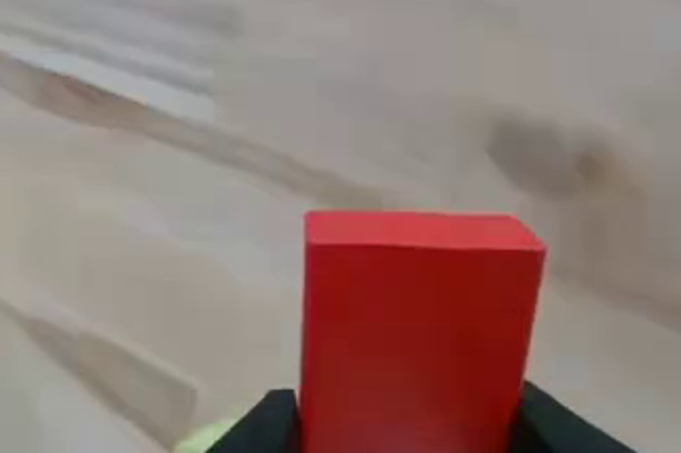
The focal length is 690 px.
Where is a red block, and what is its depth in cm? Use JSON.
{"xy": [421, 278], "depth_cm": 8.5}
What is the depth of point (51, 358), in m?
0.292
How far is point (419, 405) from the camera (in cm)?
9.1
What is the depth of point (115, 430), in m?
0.280
